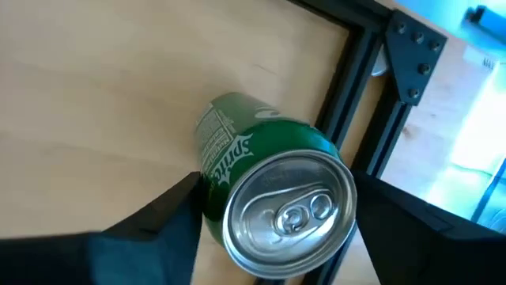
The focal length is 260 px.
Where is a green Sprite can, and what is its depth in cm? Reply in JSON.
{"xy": [238, 150], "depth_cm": 10.2}
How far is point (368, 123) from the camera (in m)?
0.24
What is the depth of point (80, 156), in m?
0.18
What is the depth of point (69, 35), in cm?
16.2
